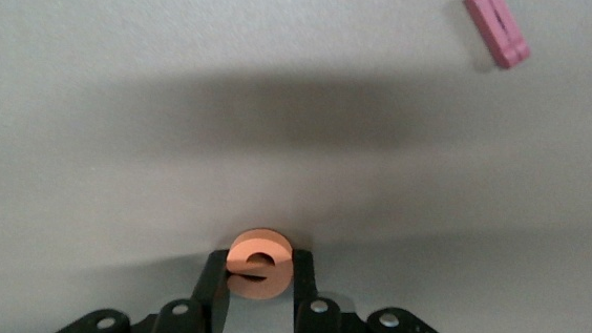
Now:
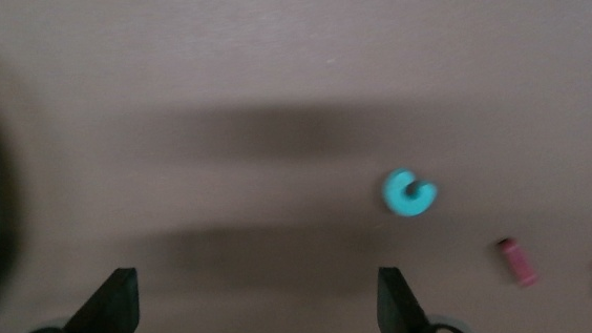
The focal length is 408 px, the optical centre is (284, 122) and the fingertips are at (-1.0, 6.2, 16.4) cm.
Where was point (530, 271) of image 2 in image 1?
[518, 37]
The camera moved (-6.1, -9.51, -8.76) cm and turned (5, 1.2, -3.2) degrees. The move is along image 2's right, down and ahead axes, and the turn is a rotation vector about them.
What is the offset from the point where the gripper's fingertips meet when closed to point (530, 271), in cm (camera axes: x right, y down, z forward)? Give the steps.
In image 1: (518, 37)
Lens distortion: small
With the camera's turn undone = (518, 37) rotated by (-5, -1.2, 3.2) degrees = (507, 87)
Shift in y = 87 - 271 = -184 px
Pixels from centre = 87 - 122 = -35 px
Depth = (focal length · move down - pixels from centre · move ahead) / shift = (408 · (-9.51) - (-35) · (-8.76)) / (-184) = (-3880.08 - 306.6) / (-184) = -4186.68 / (-184) = 22.8 cm
Right of the camera ≈ 13.9 cm
Down from the camera ≈ 8.4 cm
From the fingertips = (right, down, depth) - fingertips = (13.9, 8.4, 22.8) - (-1.0, 6.2, 16.4) = (14.9, 2.2, 6.4) cm
Between the fingers? no
